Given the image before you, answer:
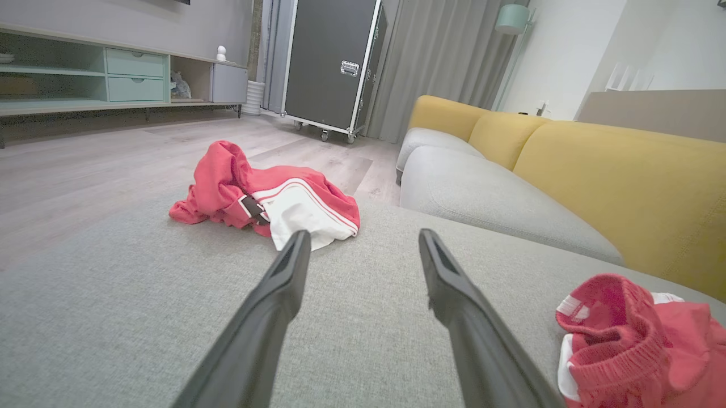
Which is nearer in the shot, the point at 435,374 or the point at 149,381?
the point at 149,381

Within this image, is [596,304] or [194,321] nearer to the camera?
[194,321]

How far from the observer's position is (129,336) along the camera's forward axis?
0.616ft

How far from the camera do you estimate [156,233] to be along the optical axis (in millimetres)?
292

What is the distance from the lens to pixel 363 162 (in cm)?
239.0

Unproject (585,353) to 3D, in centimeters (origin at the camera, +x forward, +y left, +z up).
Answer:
(22.0, -18.2, -11.3)

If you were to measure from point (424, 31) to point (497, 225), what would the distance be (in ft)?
11.386

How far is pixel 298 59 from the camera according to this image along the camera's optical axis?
98.34 inches

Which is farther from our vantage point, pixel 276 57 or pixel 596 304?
pixel 276 57

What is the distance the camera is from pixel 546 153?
4.481 feet

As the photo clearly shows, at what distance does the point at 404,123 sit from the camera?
371.5 centimetres

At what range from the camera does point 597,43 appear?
5.450ft

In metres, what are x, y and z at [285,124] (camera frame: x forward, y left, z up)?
(3.085, 0.873, 1.025)

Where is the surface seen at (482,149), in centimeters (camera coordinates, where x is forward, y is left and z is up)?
(226.5, -97.9, 54.9)

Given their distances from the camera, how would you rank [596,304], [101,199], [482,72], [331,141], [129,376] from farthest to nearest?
[482,72]
[331,141]
[101,199]
[596,304]
[129,376]

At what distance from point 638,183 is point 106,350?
3.858 ft

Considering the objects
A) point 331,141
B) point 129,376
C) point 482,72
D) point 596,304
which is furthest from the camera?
point 482,72

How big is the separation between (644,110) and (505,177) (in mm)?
776

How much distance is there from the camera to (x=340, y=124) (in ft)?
8.805

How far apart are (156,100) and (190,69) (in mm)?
650

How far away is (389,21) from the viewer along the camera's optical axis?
10.812 feet

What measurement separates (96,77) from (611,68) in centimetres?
298.5

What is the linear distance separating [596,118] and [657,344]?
6.179 ft
